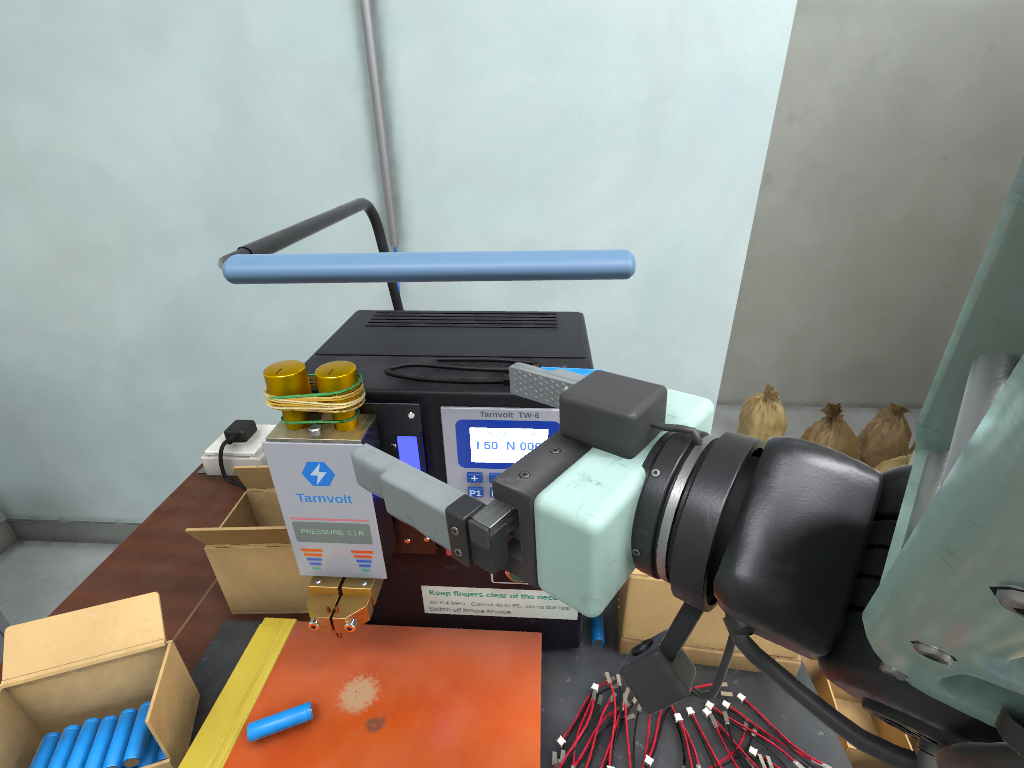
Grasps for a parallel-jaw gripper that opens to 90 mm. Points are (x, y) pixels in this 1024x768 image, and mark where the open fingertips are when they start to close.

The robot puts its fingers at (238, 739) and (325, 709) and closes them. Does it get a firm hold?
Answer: Yes

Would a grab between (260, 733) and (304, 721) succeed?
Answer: No

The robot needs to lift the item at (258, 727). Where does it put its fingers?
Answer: [[281, 746], [283, 705]]

